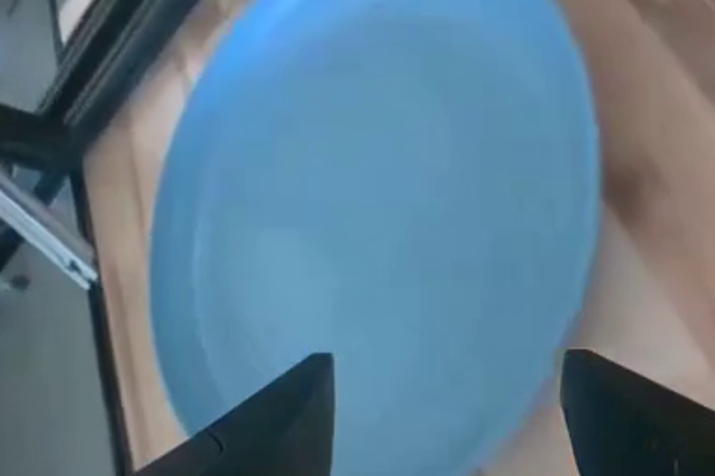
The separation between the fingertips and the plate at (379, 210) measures 16 centimetres.
